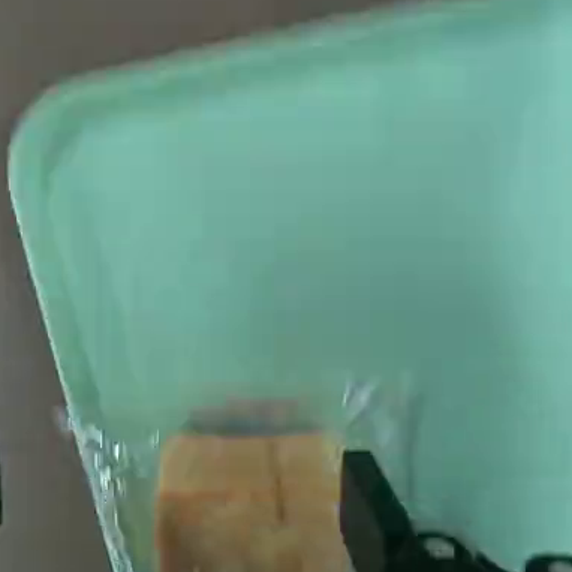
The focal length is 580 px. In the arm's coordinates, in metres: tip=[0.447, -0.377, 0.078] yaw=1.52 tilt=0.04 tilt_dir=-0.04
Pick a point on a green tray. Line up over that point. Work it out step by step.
Green tray: pixel (427, 190)
Spot straight below the gripper: (187, 365)
Gap right in the image ≈ 0.092 m
Gap up in the image ≈ 0.069 m
Image right, in the arm's axes = (cos(yaw), sin(yaw)) = (cos(1.52), sin(1.52)) = (0.051, 0.999)
Image up, in the arm's axes = (-sin(yaw), cos(yaw)) = (-0.999, 0.051)
Move = gap right · image right + gap up · image up = 0.092 · (0.051, 0.999) + 0.069 · (-0.999, 0.051) = (-0.064, 0.095) m
New position = tip + move = (0.447, -0.377) + (-0.064, 0.095) = (0.383, -0.282) m
Distance to move = √((-0.064)² + 0.095²) = 0.115 m
Already lined up (within 0.02 m)? 0.115 ≥ 0.02, so no
